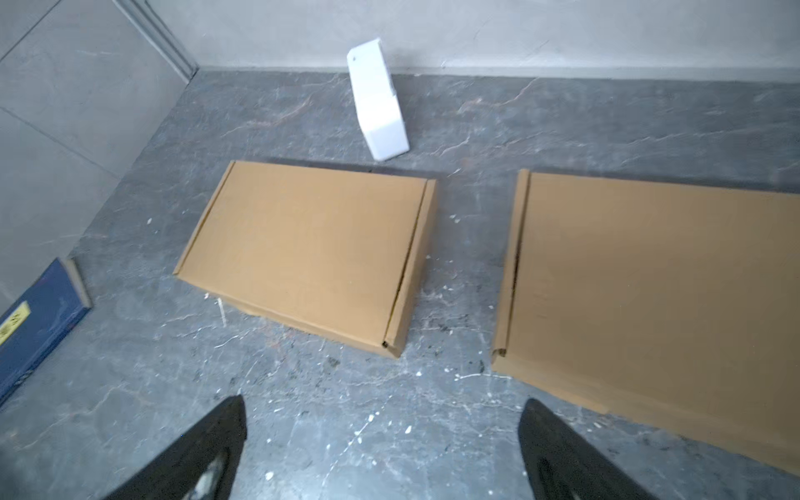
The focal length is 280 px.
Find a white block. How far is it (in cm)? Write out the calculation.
Position in the image: (379, 115)
Endpoints: (355, 106), (396, 95)
Size in pixels = √((396 - 355)² + (106 - 95)²) = 42 px
Real size ≈ 4.8 cm
Distance = focal length · real size / size in pixels = 280 · 4.8 / 42 = 32.0 cm
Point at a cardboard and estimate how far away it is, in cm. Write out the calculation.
Position in the image: (306, 245)
Endpoints: (285, 324), (323, 168)
Size in pixels = √((323 - 285)² + (324 - 168)²) = 161 px
Real size ≈ 16.9 cm
Distance = focal length · real size / size in pixels = 280 · 16.9 / 161 = 29.4 cm
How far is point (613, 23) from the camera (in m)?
0.321
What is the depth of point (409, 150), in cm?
37.4
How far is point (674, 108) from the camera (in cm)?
29.8
